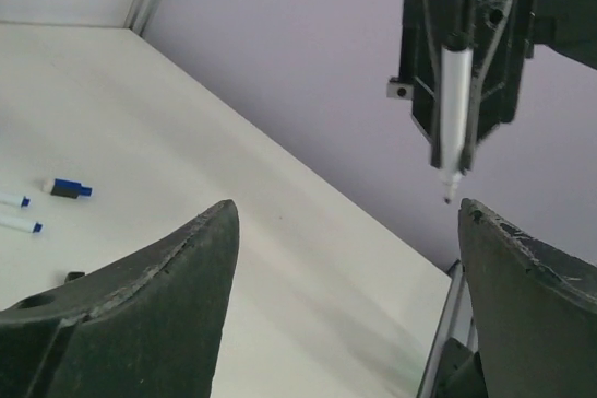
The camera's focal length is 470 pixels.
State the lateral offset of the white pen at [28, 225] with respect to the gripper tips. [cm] 27.4 cm left.
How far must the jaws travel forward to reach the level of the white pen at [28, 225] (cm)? 12.5 cm.
